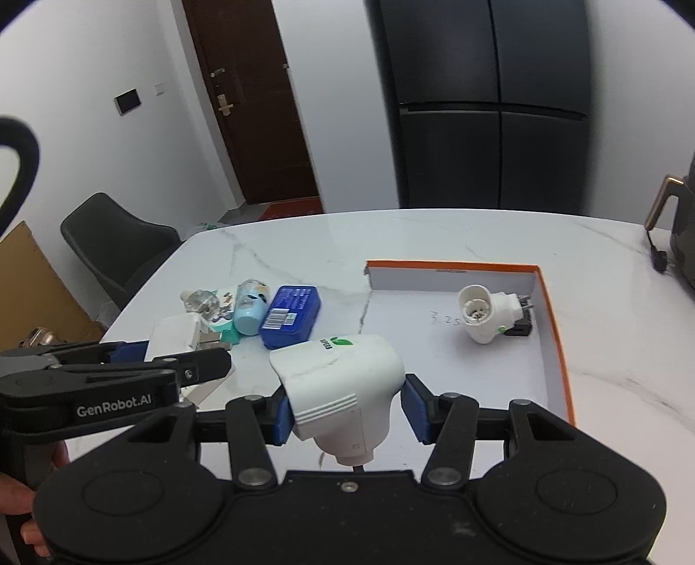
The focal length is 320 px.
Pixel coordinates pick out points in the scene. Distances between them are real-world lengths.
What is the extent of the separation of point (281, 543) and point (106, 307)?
1.808 meters

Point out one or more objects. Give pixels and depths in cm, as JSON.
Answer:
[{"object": "orange-rimmed tray", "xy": [552, 330], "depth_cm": 29.6}, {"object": "adapter", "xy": [173, 337], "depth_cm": 17.5}]

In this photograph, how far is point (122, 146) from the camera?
1388 millimetres

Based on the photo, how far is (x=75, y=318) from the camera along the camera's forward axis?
114.4 centimetres

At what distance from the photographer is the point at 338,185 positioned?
4.489 feet

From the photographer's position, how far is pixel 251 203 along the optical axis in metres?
2.587

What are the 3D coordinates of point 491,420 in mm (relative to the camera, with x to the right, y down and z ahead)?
(43, 35, 87)

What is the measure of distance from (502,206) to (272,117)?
1.689 metres

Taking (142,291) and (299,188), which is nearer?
(142,291)

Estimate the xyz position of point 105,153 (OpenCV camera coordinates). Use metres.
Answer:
(-1.364, -0.847, 1.279)

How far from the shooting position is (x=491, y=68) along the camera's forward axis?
882 millimetres

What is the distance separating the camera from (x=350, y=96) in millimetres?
1073

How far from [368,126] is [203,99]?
160.3 centimetres

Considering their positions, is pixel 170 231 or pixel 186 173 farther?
pixel 186 173

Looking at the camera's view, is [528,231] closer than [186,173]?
Yes

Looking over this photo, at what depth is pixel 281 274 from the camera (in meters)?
0.528

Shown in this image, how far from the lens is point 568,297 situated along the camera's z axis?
0.375 m

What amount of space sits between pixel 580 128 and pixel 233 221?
7.662 feet
